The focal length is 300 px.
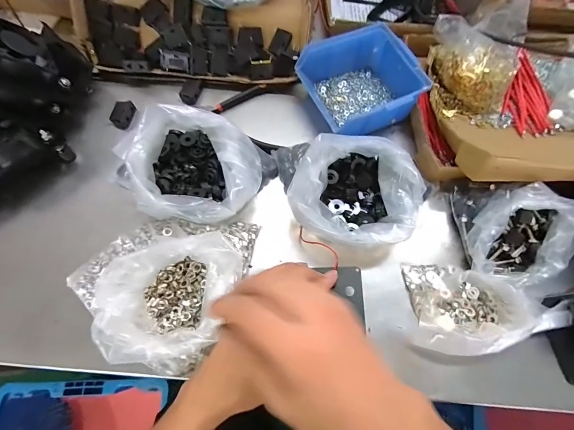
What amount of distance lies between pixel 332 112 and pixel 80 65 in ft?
1.112

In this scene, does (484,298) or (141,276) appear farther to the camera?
(484,298)

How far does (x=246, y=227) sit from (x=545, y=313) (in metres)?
0.325

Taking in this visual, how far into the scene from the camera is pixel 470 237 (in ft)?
1.067

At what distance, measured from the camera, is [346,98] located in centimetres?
43.0

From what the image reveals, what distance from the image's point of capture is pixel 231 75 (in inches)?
16.91

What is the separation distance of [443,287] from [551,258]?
0.354 feet

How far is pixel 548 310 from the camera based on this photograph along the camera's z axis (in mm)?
304

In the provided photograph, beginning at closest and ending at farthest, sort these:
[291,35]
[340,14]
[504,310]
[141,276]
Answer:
1. [141,276]
2. [504,310]
3. [291,35]
4. [340,14]

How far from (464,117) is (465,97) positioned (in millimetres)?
27

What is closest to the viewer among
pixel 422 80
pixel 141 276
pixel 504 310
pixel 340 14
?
pixel 141 276

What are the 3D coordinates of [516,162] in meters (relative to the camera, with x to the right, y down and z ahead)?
(0.242, -0.055, 0.313)

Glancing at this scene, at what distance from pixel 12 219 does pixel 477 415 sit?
0.693m

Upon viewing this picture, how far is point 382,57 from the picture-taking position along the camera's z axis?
1.389ft

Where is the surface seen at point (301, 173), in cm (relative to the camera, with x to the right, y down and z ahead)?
(1.6, -4.5, 32.0)

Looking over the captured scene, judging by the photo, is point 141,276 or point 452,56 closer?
point 141,276

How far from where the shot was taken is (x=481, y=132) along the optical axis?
405 mm

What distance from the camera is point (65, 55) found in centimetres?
37.4

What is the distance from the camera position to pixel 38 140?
35.2cm

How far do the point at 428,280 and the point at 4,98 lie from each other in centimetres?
52.5

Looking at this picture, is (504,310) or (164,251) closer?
(164,251)

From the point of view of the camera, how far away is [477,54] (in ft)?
1.250

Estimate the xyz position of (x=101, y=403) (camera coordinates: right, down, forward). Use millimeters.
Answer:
(-556, 566, 891)
